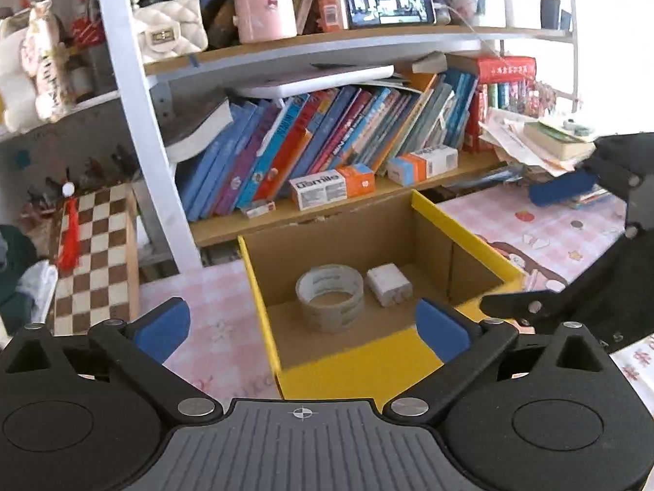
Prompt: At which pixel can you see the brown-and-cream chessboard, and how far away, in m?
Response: (95, 260), 0.459m

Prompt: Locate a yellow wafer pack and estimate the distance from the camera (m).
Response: Not visible

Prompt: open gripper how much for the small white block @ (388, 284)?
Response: Approximately 0.047m

